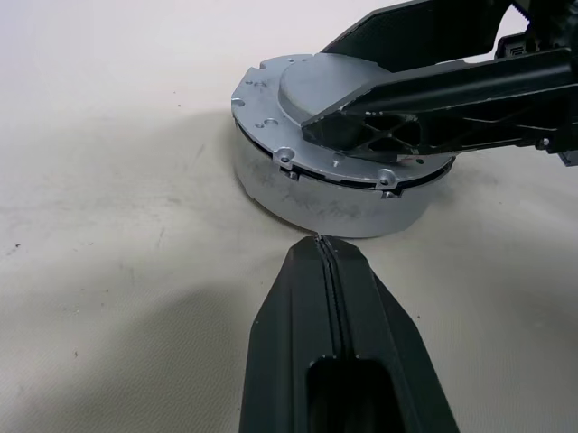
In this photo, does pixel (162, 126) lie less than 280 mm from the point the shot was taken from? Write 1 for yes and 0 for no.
1
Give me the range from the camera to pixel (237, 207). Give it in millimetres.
About 143 mm
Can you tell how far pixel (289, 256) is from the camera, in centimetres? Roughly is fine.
About 8 cm
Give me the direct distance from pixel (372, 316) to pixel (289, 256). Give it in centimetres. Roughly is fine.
About 3 cm
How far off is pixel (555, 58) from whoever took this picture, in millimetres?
About 87 mm
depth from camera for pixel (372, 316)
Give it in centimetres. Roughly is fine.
About 6 cm
